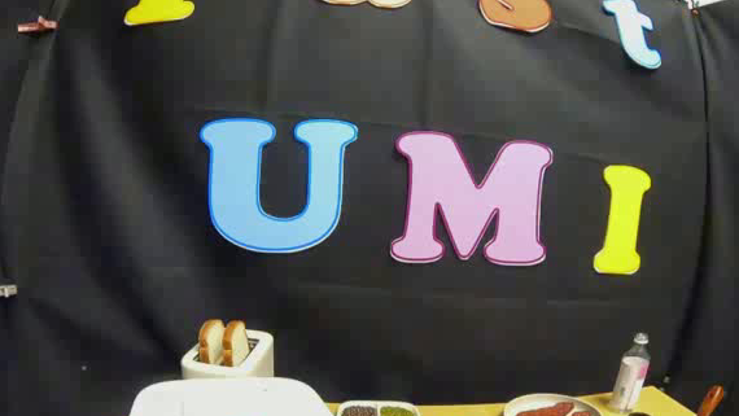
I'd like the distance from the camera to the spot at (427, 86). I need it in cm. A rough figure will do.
I'd say 87 cm.

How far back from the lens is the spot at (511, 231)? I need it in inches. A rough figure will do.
It's roughly 34 in from the lens.

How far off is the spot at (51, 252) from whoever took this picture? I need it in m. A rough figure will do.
About 0.76 m.

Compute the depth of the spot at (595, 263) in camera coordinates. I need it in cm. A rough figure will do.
The depth is 85 cm.

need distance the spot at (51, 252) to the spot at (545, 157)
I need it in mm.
My estimate is 1163 mm.

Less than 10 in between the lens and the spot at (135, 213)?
no

